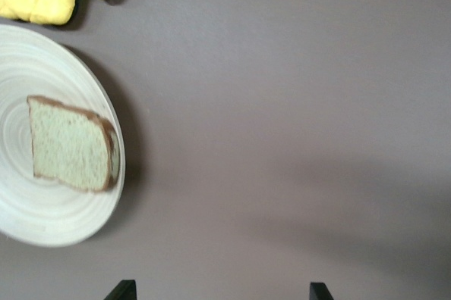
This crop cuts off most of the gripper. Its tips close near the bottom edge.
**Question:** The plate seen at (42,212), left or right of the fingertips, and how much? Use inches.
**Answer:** left by 11.8 inches

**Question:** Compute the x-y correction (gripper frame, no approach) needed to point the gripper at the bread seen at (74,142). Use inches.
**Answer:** left by 8.4 inches, up by 3.4 inches

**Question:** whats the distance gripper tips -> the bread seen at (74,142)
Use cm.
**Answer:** approx. 33.1 centimetres

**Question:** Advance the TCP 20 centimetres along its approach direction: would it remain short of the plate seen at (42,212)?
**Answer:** yes

